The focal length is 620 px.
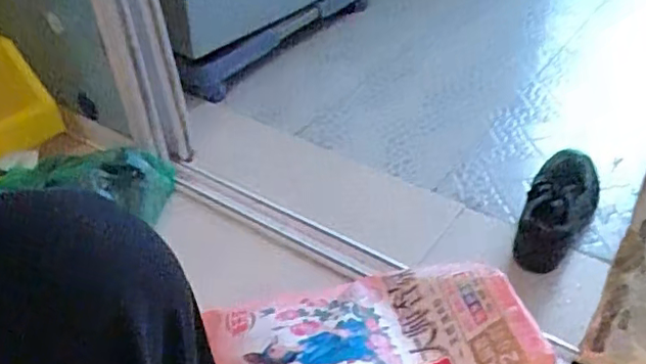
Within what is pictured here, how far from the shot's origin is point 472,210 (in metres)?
0.95

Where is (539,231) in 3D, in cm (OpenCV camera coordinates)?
(28.9, 6.6, 82.9)

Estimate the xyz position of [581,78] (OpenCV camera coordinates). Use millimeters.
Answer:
(458, -184, 1101)

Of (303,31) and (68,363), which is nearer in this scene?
(68,363)

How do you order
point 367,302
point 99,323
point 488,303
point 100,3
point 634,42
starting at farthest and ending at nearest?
point 634,42 > point 100,3 > point 367,302 > point 488,303 > point 99,323

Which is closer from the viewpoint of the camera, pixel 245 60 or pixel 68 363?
pixel 68 363

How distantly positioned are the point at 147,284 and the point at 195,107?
3.146 ft

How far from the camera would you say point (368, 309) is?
727 mm

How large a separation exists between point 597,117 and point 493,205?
27.5 cm

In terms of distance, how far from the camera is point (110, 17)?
34.52 inches

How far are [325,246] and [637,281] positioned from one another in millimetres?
445

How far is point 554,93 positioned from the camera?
114.0cm

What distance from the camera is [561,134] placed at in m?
1.07

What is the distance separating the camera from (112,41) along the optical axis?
2.960 ft

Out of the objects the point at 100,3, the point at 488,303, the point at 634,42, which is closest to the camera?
the point at 488,303

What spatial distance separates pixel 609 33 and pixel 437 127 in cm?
34.0

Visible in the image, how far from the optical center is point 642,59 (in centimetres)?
107.7

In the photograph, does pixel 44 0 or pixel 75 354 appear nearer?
pixel 75 354

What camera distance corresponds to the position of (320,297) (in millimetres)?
767

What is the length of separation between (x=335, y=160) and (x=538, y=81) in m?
0.41

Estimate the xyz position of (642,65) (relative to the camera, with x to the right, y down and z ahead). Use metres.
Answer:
(0.552, -0.200, 1.071)

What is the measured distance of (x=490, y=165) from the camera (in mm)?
1007

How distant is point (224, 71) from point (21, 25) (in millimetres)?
397
